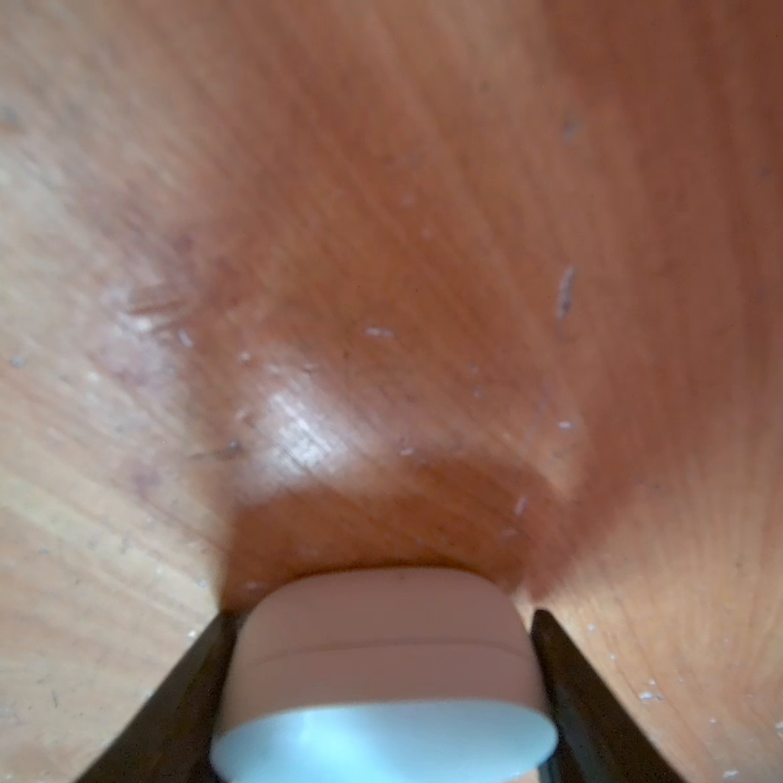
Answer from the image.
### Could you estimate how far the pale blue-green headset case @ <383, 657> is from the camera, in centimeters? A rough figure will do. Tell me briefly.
7 centimeters, roughly.

